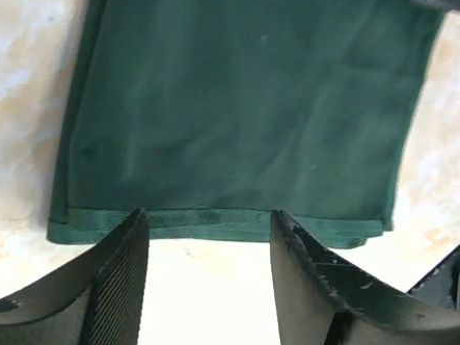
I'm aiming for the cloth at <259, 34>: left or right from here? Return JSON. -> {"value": "right"}
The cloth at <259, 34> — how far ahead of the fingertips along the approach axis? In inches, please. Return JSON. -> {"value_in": 4.3}
